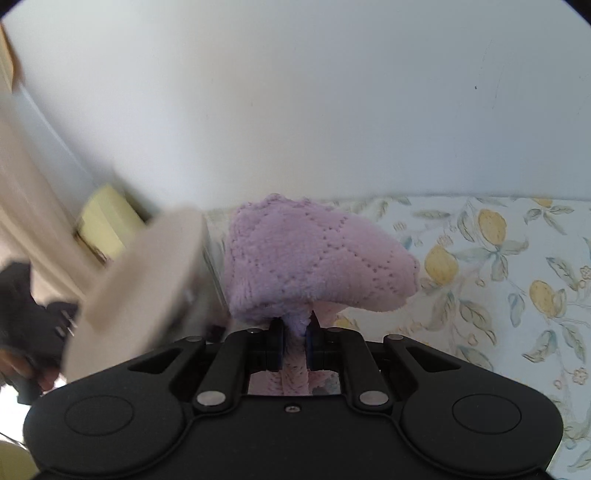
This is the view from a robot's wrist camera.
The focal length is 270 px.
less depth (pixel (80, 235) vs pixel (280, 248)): Pixel (280, 248).
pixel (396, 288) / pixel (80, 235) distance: 99 centimeters.
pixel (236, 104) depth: 34 centimeters.
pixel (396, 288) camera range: 10 centimeters.
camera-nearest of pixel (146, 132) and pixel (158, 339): Pixel (158, 339).
